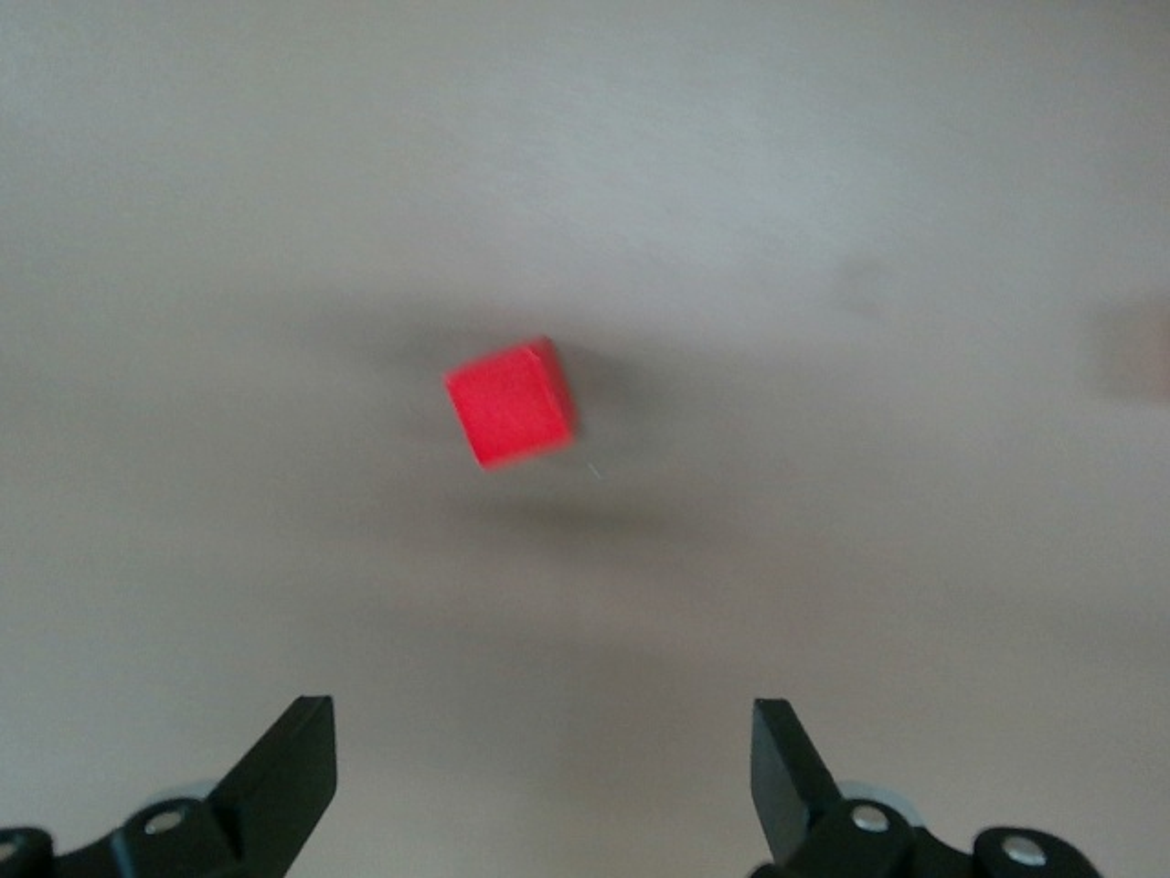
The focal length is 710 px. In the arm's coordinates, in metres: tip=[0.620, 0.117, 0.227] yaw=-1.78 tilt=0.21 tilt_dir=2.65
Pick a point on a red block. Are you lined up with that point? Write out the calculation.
Red block: pixel (509, 394)
Spot straight below the gripper: (597, 435)
Error right in the image ≈ -0.039 m
Error up in the image ≈ 0.034 m
Image right, in the arm's axes = (cos(yaw), sin(yaw)) = (cos(-1.78), sin(-1.78)) = (-0.208, -0.978)
Image up, in the arm's axes = (-sin(yaw), cos(yaw)) = (0.978, -0.208)
Move = error right × image right + error up × image up = -0.039 × (-0.208, -0.978) + 0.034 × (0.978, -0.208) = (0.041, 0.031) m
Goal = tip + move = (0.620, 0.117) + (0.041, 0.031) = (0.661, 0.148) m
Length of the move = √(0.041² + 0.031²) = 0.051 m
Lined up (within 0.02 m)? 0.051 ≥ 0.02, so no
